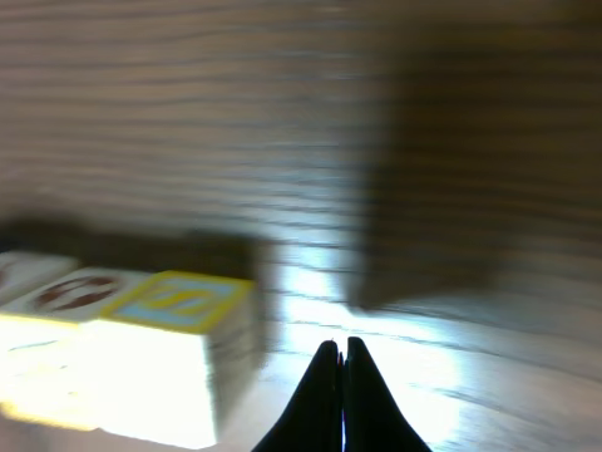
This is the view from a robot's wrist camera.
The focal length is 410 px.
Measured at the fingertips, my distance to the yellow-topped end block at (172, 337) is 0.037 m.
